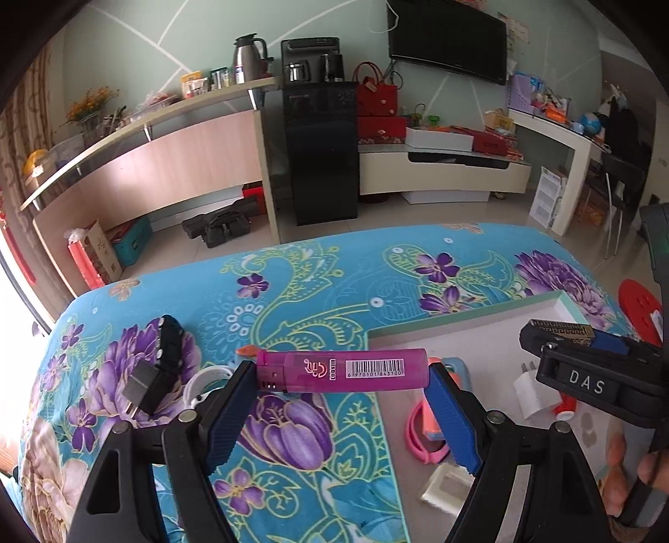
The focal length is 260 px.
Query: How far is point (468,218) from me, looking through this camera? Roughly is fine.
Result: 134 centimetres, roughly.
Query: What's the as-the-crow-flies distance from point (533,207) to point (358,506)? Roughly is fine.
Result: Estimated: 199 centimetres.
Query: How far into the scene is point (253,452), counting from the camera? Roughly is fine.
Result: About 18 centimetres from the camera.
